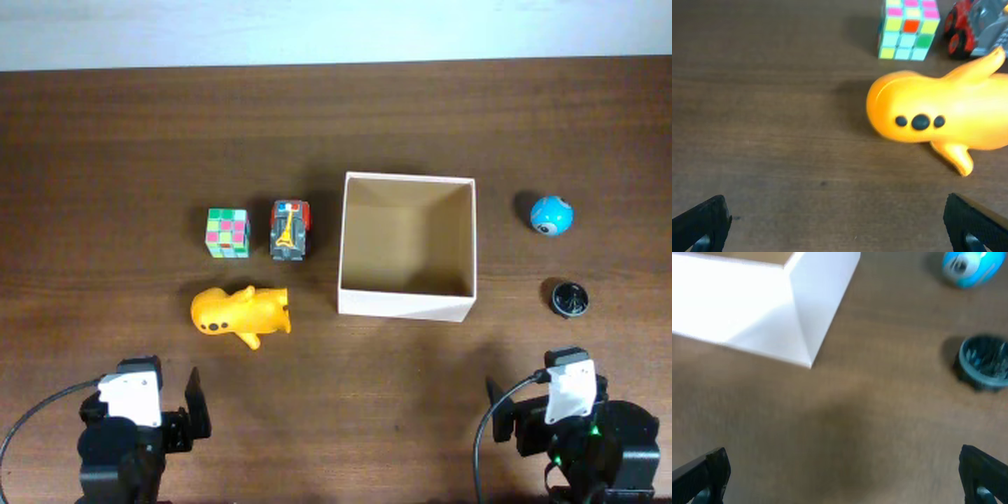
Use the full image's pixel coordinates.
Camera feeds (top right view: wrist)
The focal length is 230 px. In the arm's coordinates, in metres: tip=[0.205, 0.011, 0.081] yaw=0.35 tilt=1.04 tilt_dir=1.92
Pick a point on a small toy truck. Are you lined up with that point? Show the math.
Small toy truck: at (990, 28)
Spot straight below the gripper: (836, 237)
Error right in the picture ≈ 0.150 m
Error up in the picture ≈ 0.184 m
Picture right, in the arm's axes = (cos(yaw), sin(yaw)) = (cos(0.35), sin(0.35)) = (0.939, 0.343)
Picture up, in the arm's axes = (-sin(yaw), cos(yaw)) = (-0.343, 0.939)
Move = error right × picture right + error up × picture up = 0.150 × (0.939, 0.343) + 0.184 × (-0.343, 0.939) = (0.078, 0.224) m
New position = tip + move = (0.205, 0.011) + (0.078, 0.224) = (0.283, 0.235) m
Length of the move = √(0.078² + 0.224²) = 0.237 m
Lined up (within 0.02 m)? 0.237 ≥ 0.02, so no
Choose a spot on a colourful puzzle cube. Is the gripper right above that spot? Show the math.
Colourful puzzle cube: at (908, 28)
Spot straight below the gripper: (836, 237)
Error right in the picture ≈ 0.074 m
Error up in the picture ≈ 0.200 m
Picture right, in the arm's axes = (cos(yaw), sin(yaw)) = (cos(0.35), sin(0.35)) = (0.939, 0.343)
Picture up, in the arm's axes = (-sin(yaw), cos(yaw)) = (-0.343, 0.939)
Move = error right × picture right + error up × picture up = 0.074 × (0.939, 0.343) + 0.200 × (-0.343, 0.939) = (0.001, 0.213) m
New position = tip + move = (0.205, 0.011) + (0.001, 0.213) = (0.206, 0.224) m
Length of the move = √(0.001² + 0.213²) = 0.213 m
Lined up (within 0.02 m)? 0.213 ≥ 0.02, so no
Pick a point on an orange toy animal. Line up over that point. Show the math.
Orange toy animal: at (958, 111)
Spot straight below the gripper: (836, 237)
Error right in the picture ≈ 0.091 m
Error up in the picture ≈ 0.081 m
Picture right, in the arm's axes = (cos(yaw), sin(yaw)) = (cos(0.35), sin(0.35)) = (0.939, 0.343)
Picture up, in the arm's axes = (-sin(yaw), cos(yaw)) = (-0.343, 0.939)
Move = error right × picture right + error up × picture up = 0.091 × (0.939, 0.343) + 0.081 × (-0.343, 0.939) = (0.058, 0.107) m
New position = tip + move = (0.205, 0.011) + (0.058, 0.107) = (0.263, 0.118) m
Length of the move = √(0.058² + 0.107²) = 0.122 m
Lined up before the move (within 0.02 m)? 0.122 ≥ 0.02, so no
